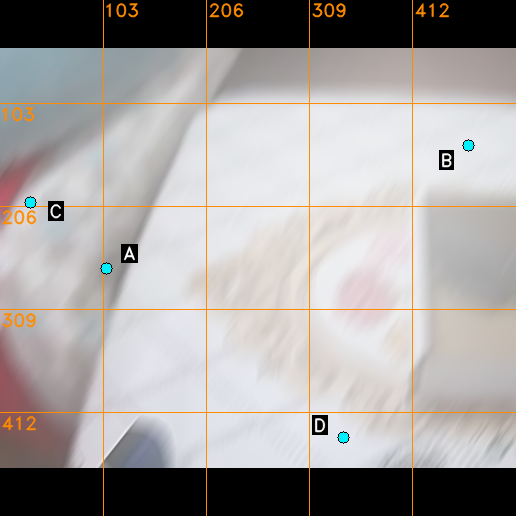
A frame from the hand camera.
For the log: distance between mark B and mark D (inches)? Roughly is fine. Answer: About 11 inches
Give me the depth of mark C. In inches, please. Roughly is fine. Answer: About 17 inches
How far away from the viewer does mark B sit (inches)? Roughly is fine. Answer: About 17 inches
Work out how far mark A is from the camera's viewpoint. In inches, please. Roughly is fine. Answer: About 18 inches
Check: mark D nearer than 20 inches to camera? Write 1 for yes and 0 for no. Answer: 1
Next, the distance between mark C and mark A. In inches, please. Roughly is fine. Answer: About 4 inches
